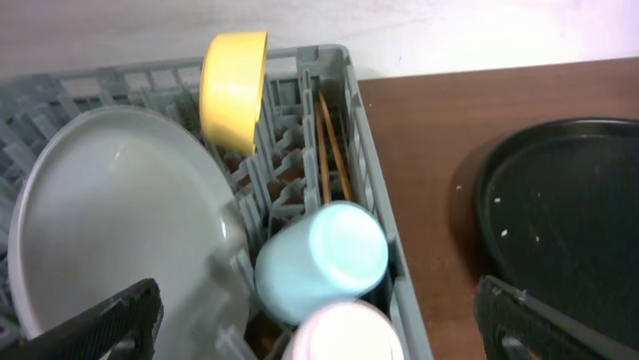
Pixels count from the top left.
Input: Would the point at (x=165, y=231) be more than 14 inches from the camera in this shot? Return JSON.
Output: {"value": false}
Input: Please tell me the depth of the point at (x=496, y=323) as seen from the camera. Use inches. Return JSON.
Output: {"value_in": 3.3}
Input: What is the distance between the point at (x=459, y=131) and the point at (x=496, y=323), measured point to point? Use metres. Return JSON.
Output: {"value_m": 0.407}
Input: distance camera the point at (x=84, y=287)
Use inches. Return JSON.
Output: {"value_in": 6.4}
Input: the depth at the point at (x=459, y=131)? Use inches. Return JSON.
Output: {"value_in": 17.7}
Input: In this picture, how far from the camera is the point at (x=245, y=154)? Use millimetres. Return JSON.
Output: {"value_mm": 302}
